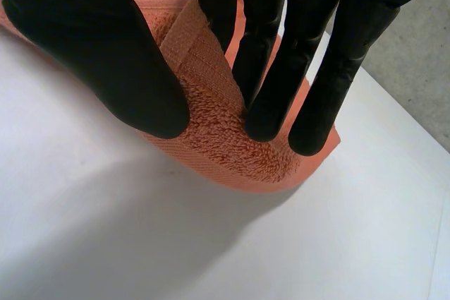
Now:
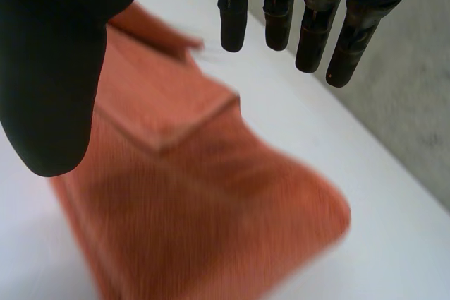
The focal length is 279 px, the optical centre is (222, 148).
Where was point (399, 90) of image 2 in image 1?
out of view
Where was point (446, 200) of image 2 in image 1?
[374, 64]
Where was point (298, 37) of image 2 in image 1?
out of view
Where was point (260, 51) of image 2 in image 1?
out of view
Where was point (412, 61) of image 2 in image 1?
out of view
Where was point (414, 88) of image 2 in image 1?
out of view
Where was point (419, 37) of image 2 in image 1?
out of view
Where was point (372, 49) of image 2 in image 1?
out of view
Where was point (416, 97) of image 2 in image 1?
out of view
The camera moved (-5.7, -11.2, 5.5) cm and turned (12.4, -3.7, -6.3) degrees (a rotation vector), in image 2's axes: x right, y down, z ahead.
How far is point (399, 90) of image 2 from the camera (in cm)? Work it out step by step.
Same point in image 1: out of view, so can't triangulate
Depth by eye ≈ 55.7 cm
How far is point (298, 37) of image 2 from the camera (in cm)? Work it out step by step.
Same point in image 1: out of view, so can't triangulate
Depth by eye ≈ 69.4 cm
